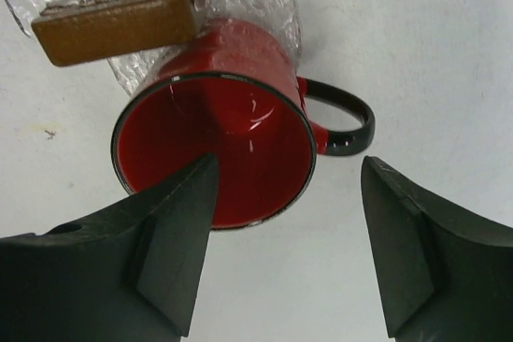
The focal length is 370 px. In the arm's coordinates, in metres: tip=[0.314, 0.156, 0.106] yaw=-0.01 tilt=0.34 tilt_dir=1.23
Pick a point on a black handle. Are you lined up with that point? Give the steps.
Black handle: pixel (341, 143)
Where the gripper would land: (272, 63)
Gap right in the image ≈ 0.027 m
Gap up in the image ≈ -0.007 m
Image right, in the arm's axes = (cos(yaw), sin(yaw)) = (cos(-0.01), sin(-0.01)) = (1.000, -0.010)
Image up, in the arm's axes = (-sin(yaw), cos(yaw)) = (0.010, 1.000)
Move = gap right × image right + gap up × image up = 0.027 × (1.000, -0.010) + (-0.007) × (0.010, 1.000) = (0.027, -0.007) m
New position = tip + move = (0.314, 0.156) + (0.027, -0.007) = (0.341, 0.149) m
Length of the move = √(0.027² + (-0.007)²) = 0.028 m
Lined up (within 0.02 m)? 0.028 ≥ 0.02, so no
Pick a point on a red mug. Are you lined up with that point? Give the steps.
Red mug: pixel (227, 98)
Where the gripper would land: (272, 63)
Gap right in the image ≈ -0.030 m
Gap up in the image ≈ -0.019 m
Image right, in the arm's axes = (cos(yaw), sin(yaw)) = (cos(-0.01), sin(-0.01)) = (1.000, -0.010)
Image up, in the arm's axes = (-sin(yaw), cos(yaw)) = (0.010, 1.000)
Move = gap right × image right + gap up × image up = -0.030 × (1.000, -0.010) + (-0.019) × (0.010, 1.000) = (-0.030, -0.019) m
New position = tip + move = (0.314, 0.156) + (-0.030, -0.019) = (0.284, 0.137) m
Length of the move = √((-0.030)² + (-0.019)²) = 0.036 m
Lined up (within 0.02 m)? 0.036 ≥ 0.02, so no
